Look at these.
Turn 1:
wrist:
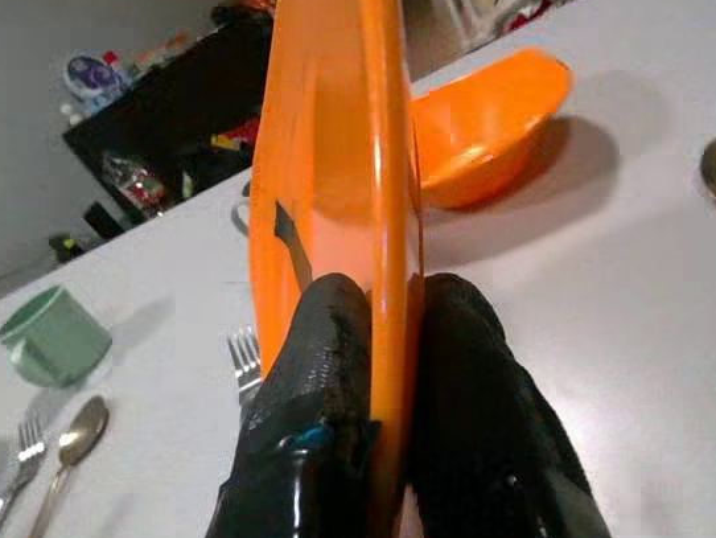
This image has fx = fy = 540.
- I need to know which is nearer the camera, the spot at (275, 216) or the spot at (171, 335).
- the spot at (275, 216)
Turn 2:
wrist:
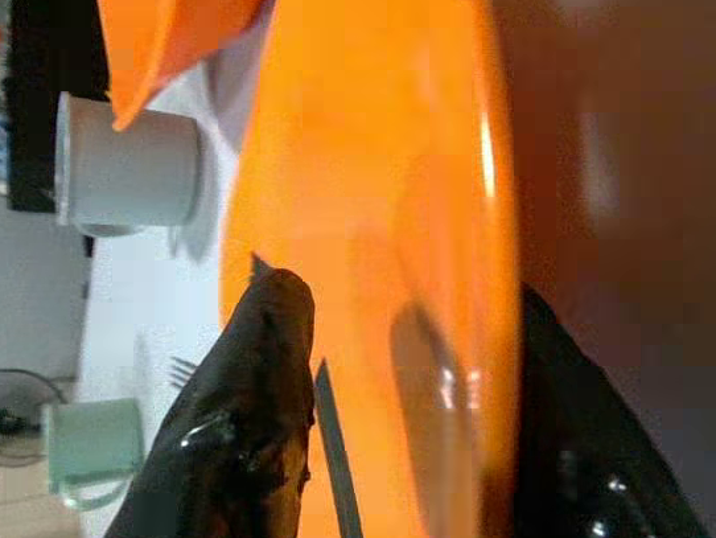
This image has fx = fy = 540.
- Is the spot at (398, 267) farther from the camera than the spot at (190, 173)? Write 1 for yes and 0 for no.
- 0
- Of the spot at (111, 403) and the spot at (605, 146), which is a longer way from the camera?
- the spot at (111, 403)
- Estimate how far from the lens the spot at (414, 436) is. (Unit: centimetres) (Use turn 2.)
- ~11.1 cm
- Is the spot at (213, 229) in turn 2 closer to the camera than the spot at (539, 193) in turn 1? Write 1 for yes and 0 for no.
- 1
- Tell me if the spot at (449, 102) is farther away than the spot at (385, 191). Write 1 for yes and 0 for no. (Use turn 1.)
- 1
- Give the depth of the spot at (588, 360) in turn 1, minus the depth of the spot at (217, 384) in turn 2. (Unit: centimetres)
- 19.7 cm
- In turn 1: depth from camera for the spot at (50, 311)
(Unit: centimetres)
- ~51.4 cm
